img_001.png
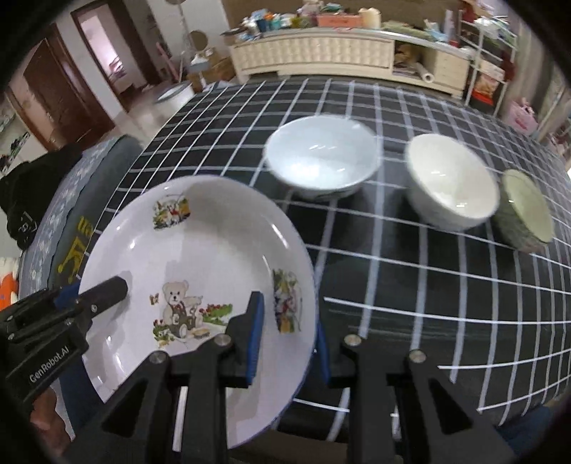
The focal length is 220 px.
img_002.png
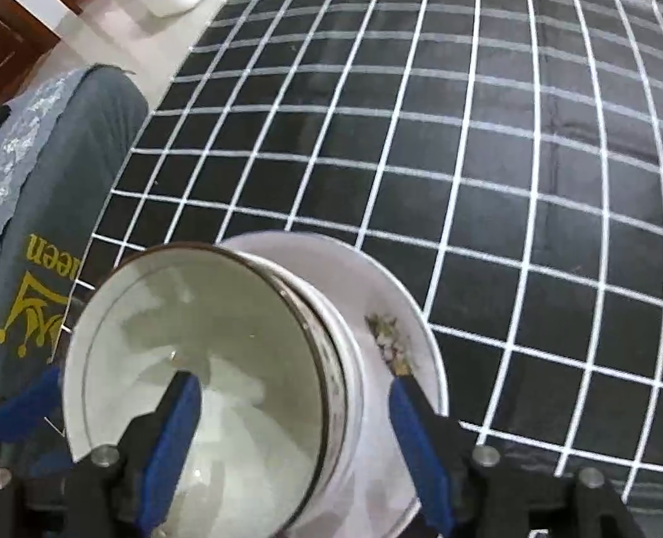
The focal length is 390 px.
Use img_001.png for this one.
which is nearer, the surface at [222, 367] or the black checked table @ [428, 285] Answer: I'd say the surface at [222, 367].
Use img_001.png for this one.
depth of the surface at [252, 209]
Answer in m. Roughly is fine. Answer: The depth is 0.13m.
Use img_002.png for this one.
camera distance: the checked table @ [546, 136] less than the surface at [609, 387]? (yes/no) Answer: No.
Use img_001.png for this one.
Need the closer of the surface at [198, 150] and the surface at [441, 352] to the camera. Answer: The surface at [441, 352] is the nearer one.
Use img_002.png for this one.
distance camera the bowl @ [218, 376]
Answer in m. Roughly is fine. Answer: 0.13m, roughly.
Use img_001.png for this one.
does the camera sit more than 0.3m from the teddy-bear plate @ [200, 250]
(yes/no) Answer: No.
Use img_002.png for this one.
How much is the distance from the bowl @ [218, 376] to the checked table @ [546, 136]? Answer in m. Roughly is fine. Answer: Somewhere around 0.24m.
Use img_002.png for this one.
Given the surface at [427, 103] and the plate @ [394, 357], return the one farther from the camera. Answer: The surface at [427, 103] is farther.
